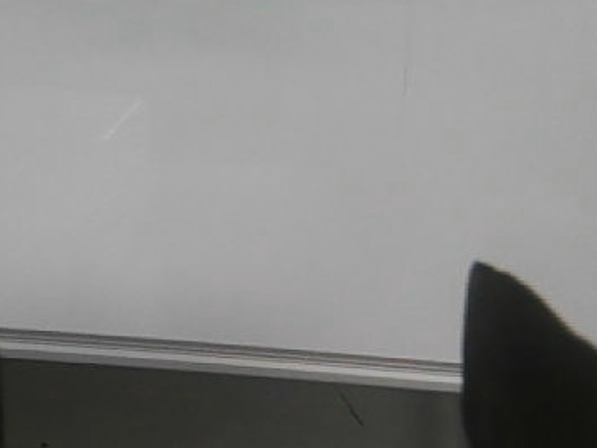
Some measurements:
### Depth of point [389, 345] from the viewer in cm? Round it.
Around 41 cm

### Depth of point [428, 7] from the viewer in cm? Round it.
Around 31 cm

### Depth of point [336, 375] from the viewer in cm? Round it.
Around 41 cm

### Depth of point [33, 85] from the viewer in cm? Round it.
Around 32 cm

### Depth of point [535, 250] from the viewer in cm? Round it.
Around 38 cm

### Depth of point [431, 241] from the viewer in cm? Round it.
Around 37 cm

